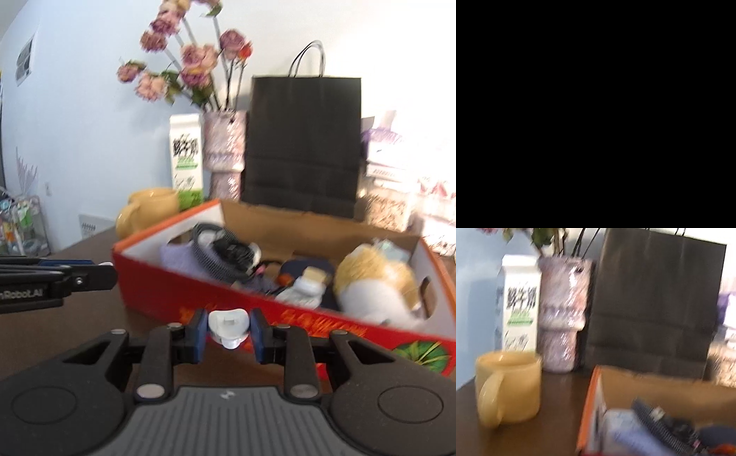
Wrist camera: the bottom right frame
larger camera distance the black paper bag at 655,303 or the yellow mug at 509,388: the black paper bag
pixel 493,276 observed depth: 70.0 cm
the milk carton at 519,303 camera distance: 53.3 cm
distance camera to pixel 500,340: 53.8 cm
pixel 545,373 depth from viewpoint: 59.9 cm
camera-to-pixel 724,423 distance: 41.0 cm
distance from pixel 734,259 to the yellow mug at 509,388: 59.8 cm
